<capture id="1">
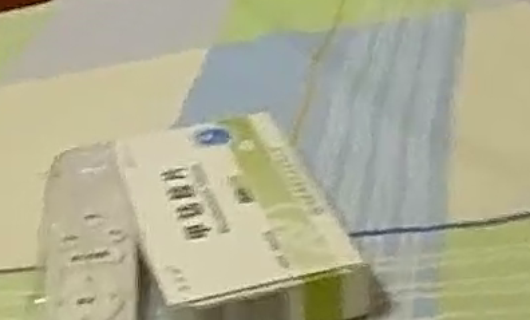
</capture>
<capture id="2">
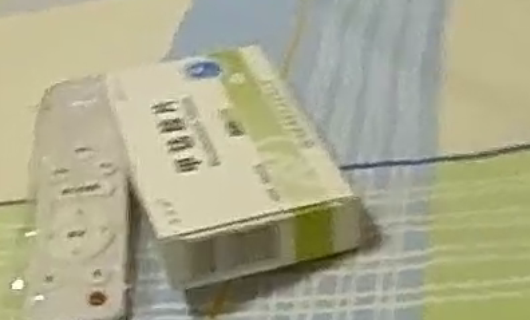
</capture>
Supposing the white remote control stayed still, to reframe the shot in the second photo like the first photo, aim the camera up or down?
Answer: up
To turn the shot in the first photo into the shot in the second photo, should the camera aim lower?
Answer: yes
